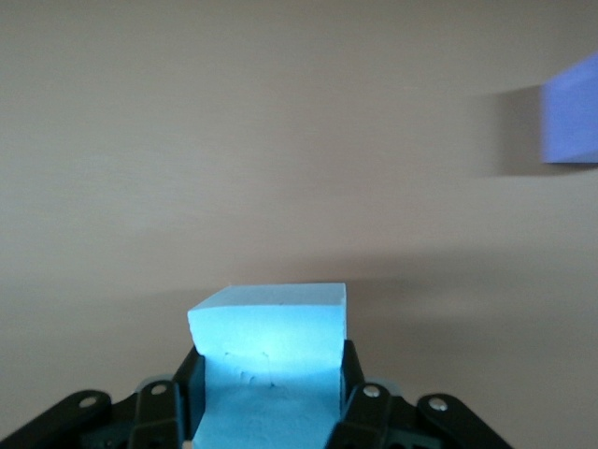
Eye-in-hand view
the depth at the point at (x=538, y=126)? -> 26.9 cm.
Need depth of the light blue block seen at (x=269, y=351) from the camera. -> 13.2 cm.
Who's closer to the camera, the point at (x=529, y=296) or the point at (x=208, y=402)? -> The point at (x=208, y=402).
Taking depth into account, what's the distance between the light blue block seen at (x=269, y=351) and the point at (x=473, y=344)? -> 20.7 cm.
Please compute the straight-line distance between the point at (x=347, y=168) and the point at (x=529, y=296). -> 17.0 cm.
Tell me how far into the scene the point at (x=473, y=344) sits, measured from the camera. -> 27.5 cm.
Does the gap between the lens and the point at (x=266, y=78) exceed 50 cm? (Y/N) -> N.
